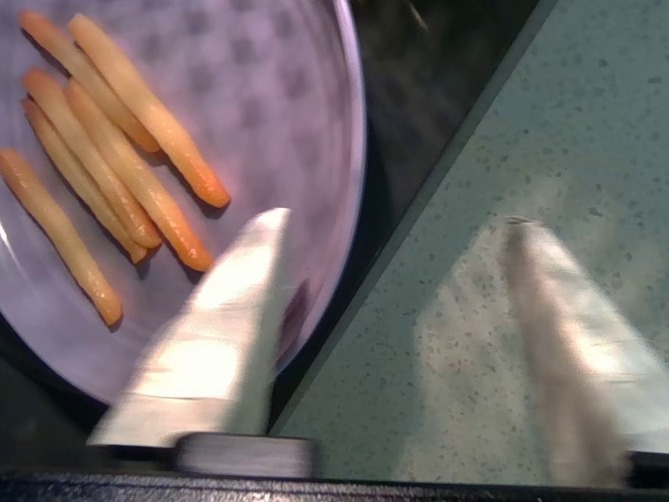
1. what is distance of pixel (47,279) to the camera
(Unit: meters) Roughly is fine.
0.20 meters
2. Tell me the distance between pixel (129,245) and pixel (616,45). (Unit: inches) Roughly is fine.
8 inches
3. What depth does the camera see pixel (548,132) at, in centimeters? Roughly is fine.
18 centimeters
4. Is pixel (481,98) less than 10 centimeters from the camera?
no
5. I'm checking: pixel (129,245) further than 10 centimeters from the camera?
yes
